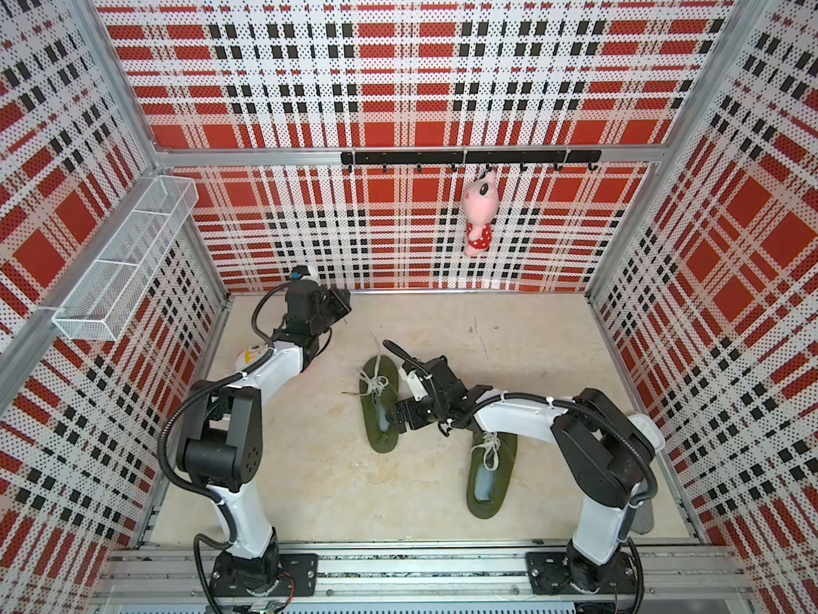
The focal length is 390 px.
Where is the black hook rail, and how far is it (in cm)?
(558, 158), 90.8 cm
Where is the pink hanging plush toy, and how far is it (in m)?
(480, 192), 0.919 m
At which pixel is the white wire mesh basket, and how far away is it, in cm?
(96, 309), 69.3 cm
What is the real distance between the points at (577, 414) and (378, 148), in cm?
72.0
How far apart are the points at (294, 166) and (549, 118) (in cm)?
60.1
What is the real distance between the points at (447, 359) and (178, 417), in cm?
50.3
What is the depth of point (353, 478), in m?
0.870
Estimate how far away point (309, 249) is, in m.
1.167
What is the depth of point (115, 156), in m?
0.812
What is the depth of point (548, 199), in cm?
103.4
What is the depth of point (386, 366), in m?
0.997
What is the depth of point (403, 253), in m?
1.190
